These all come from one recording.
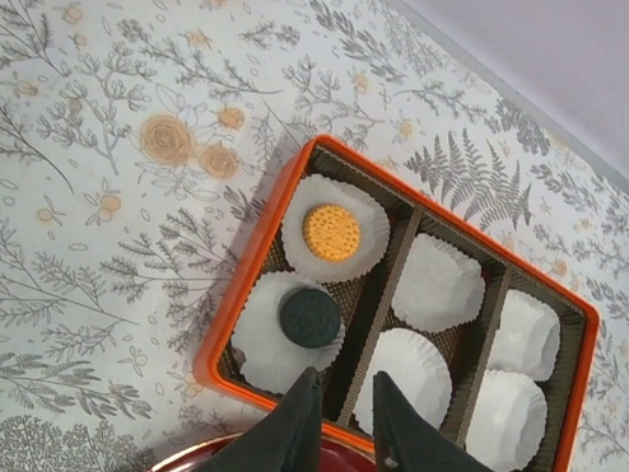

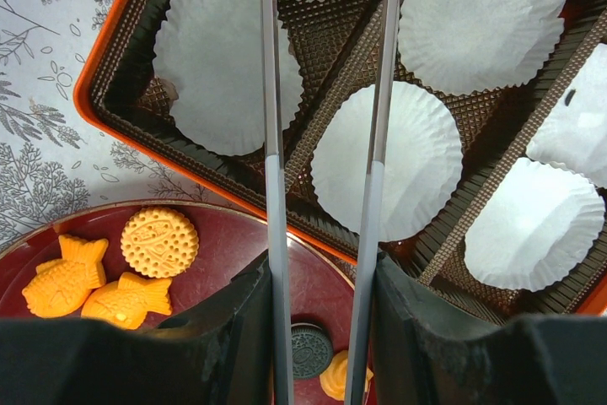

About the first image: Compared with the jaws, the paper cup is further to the right in the image.
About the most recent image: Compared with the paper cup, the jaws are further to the left in the image.
